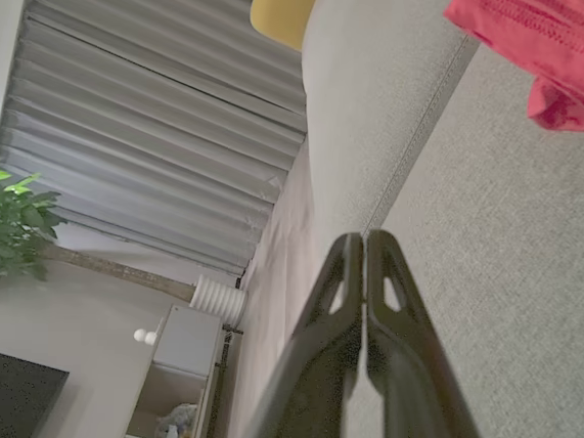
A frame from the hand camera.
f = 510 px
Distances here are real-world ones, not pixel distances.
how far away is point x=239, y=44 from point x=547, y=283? 3.69 m.
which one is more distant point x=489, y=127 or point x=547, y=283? Point x=489, y=127.
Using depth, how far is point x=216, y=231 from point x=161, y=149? 0.78 m.
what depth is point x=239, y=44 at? 3.63 m.
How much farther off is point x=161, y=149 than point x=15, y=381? 1.23 m.
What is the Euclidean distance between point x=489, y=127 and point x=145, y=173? 3.97 m.
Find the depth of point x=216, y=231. 4.25 m.
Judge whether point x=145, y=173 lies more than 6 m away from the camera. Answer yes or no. No.
